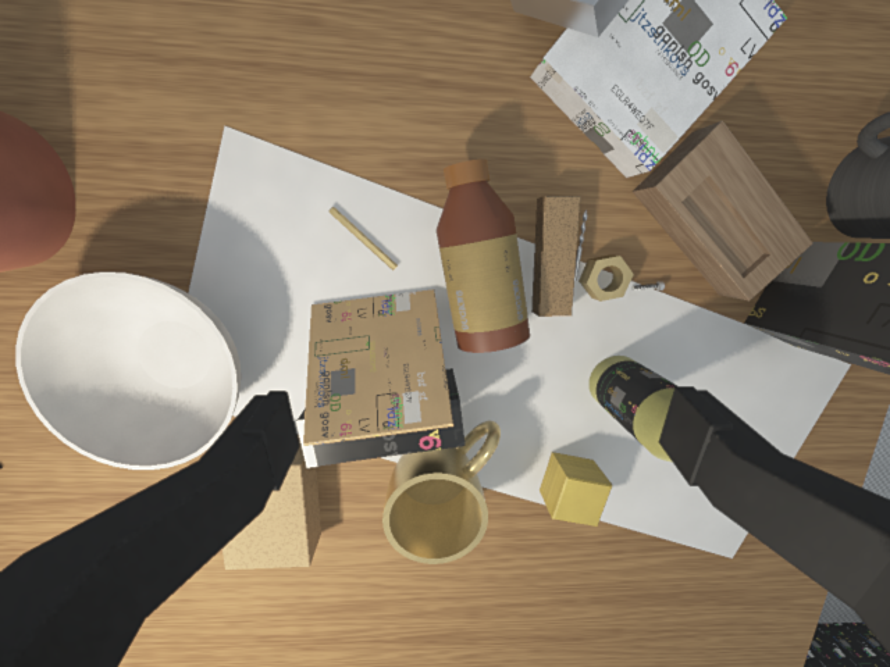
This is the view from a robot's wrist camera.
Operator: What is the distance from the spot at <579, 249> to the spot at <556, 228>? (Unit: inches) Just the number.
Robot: 1.4
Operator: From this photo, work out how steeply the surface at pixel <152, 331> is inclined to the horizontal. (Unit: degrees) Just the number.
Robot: 2
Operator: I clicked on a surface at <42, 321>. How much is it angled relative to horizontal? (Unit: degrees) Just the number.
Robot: 77
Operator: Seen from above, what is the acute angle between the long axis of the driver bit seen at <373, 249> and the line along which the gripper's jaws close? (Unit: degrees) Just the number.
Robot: 44
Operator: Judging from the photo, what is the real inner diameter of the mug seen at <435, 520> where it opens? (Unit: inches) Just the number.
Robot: 2.7
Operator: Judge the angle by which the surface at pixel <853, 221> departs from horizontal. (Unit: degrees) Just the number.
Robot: 88
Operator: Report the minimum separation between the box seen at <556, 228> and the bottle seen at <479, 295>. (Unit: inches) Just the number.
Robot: 0.4
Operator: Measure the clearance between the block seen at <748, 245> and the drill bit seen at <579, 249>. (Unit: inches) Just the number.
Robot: 1.5
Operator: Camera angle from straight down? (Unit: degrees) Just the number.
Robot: 14
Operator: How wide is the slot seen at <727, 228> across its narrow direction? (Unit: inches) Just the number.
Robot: 1.0
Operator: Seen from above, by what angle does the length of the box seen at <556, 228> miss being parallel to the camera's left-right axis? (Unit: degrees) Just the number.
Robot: 90
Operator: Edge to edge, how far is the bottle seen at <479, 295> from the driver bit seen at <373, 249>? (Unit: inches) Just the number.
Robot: 1.5
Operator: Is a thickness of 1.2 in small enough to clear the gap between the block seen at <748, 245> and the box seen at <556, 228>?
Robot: yes
